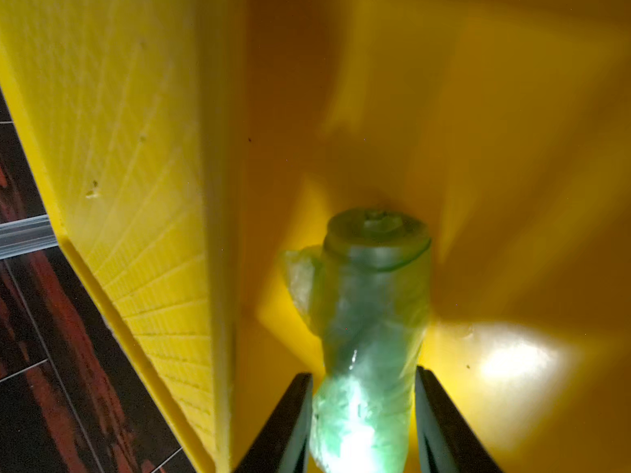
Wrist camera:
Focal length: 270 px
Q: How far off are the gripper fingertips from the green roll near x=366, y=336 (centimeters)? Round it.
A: roughly 2 centimeters
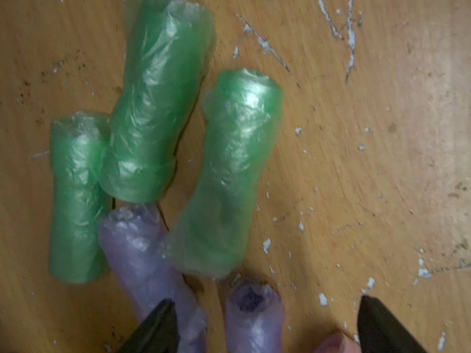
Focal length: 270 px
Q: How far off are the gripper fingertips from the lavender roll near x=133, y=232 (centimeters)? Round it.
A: roughly 10 centimeters
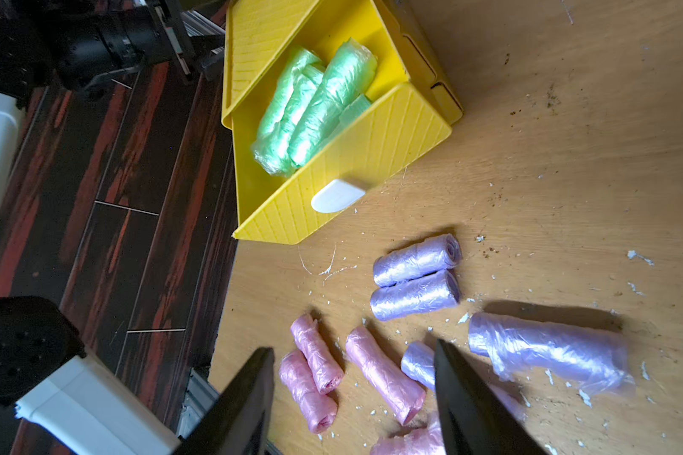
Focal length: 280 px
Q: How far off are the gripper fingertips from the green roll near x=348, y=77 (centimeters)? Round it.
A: roughly 21 centimeters
